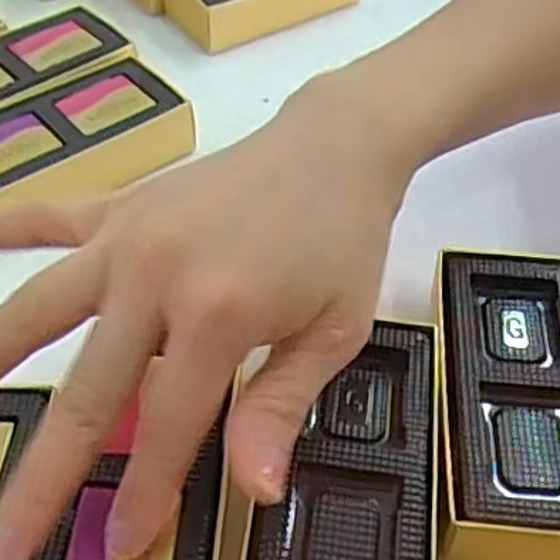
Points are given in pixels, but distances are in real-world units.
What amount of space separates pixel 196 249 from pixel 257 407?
4.6 centimetres

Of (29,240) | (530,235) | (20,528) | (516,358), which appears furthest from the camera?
(530,235)

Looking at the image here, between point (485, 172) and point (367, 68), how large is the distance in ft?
0.462

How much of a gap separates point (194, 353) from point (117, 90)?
215 mm

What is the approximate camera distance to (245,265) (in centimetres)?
21.6

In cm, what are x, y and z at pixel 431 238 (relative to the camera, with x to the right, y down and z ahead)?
(7.0, -2.0, 36.3)

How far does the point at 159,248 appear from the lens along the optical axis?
22.0cm

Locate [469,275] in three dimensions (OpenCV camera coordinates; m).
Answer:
(0.075, -0.002, 0.312)

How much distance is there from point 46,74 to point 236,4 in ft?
0.388

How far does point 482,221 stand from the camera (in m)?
0.372

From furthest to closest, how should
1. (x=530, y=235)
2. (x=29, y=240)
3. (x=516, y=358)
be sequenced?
(x=530, y=235), (x=516, y=358), (x=29, y=240)

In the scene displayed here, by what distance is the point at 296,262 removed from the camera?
8.78 inches

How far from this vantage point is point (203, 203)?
23.1 cm

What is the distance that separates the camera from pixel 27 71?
398mm

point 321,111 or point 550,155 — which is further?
point 550,155

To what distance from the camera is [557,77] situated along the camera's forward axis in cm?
30.8

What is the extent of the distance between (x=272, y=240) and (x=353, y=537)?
0.097 m

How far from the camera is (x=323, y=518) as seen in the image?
9.91 inches

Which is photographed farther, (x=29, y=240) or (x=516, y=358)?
(x=516, y=358)

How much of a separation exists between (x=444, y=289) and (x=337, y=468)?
0.089 metres

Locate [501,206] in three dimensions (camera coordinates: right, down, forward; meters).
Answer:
(0.107, -0.036, 0.379)

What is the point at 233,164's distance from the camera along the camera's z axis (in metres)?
0.244
